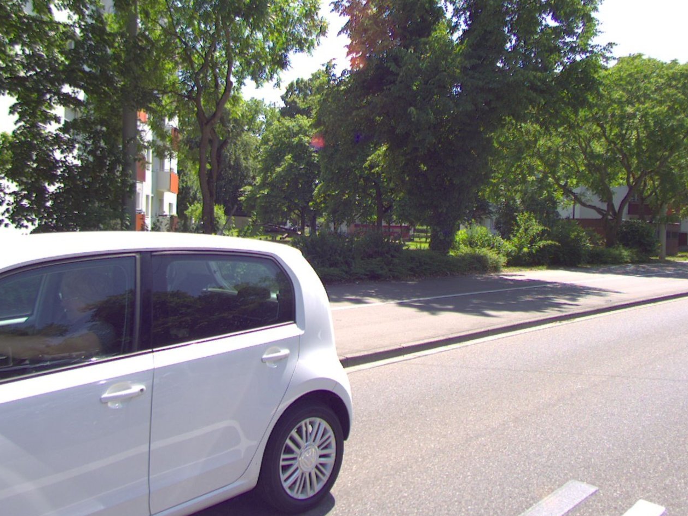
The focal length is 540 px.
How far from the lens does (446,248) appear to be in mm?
17491

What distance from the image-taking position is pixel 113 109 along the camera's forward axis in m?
11.5

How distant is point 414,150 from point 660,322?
893 cm

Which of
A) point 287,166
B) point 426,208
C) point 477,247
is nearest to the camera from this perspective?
point 426,208

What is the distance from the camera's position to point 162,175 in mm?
32095

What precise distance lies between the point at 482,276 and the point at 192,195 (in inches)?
1637

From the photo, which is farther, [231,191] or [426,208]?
[231,191]

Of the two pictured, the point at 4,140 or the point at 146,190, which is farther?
the point at 146,190

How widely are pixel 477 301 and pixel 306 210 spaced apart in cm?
4125

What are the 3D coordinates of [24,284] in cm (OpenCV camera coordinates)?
(-126, 10, 204)

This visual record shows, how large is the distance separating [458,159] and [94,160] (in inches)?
402

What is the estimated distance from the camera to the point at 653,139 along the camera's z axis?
22819 millimetres

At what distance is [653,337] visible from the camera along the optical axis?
8.48 metres

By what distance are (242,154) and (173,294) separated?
64.2 metres

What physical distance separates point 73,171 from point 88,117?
6.05 ft

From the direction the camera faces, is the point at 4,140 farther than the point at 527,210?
No

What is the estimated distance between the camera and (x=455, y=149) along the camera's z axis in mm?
16968

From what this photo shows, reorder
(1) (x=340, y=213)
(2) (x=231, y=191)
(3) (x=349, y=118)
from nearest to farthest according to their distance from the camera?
(3) (x=349, y=118), (1) (x=340, y=213), (2) (x=231, y=191)

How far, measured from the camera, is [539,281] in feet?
50.5

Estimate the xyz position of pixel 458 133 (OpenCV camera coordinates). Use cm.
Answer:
(346, -365, 1687)

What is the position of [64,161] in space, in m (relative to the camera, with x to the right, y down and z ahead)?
(-5.42, -1.79, 9.97)

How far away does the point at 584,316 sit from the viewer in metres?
10.5

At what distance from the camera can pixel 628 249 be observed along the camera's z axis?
2681 centimetres
